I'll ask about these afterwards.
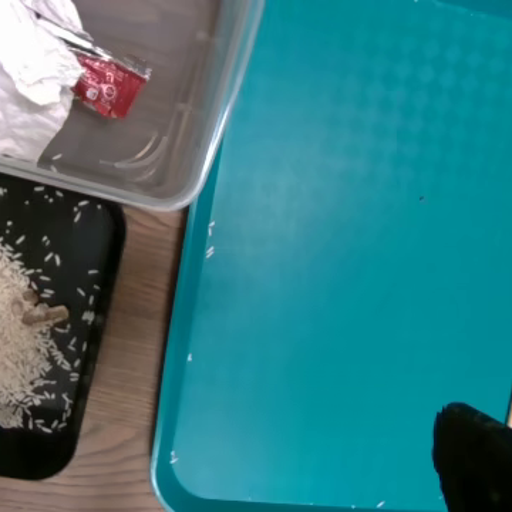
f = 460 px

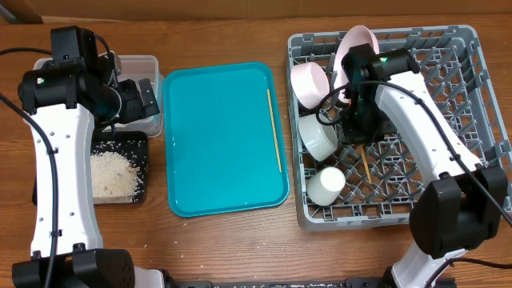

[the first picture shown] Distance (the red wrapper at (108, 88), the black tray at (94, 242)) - 4.0 inches.
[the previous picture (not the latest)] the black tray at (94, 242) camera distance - 12.2 inches.
